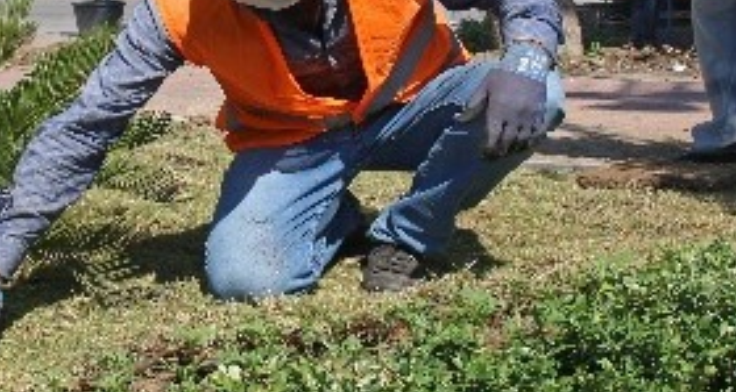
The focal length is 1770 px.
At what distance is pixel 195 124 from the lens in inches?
334

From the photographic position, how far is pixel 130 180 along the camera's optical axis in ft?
20.5

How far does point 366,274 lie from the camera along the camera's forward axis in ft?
15.3

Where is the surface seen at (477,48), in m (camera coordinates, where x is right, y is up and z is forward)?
(0.81, 1.10, 13.23)

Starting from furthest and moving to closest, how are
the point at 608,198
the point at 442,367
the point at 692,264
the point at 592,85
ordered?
the point at 592,85 → the point at 608,198 → the point at 692,264 → the point at 442,367

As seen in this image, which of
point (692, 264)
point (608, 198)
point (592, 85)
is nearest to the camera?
point (692, 264)

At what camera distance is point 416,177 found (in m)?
4.60

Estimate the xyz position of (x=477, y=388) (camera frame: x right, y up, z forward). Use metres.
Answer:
(0.21, -0.37, 3.41)

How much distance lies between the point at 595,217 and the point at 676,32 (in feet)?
26.5

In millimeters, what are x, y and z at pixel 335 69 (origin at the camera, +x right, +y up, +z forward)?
(-85, 328, 4602)

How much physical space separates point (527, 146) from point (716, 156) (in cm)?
217

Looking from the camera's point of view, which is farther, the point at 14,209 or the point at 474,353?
the point at 14,209

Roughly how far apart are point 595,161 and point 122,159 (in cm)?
198

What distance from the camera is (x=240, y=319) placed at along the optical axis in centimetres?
425

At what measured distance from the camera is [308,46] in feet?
14.8

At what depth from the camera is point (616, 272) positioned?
4.09 metres

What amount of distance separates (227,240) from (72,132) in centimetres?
56

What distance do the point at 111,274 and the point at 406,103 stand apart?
92cm

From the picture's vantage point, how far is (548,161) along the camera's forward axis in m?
7.11

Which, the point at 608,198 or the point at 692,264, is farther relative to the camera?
the point at 608,198

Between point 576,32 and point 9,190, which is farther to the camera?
point 576,32

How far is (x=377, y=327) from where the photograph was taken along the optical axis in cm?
417

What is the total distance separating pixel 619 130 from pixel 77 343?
455 centimetres
